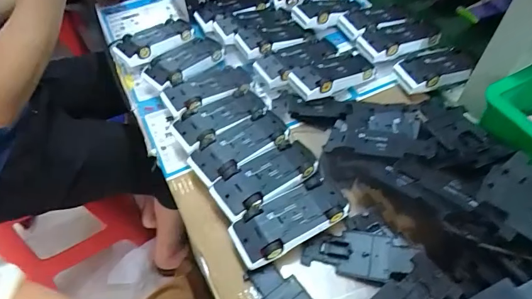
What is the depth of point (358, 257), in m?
0.377
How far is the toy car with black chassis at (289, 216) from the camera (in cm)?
40.0
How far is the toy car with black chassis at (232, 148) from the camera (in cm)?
46.1
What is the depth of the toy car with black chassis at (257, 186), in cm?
43.3
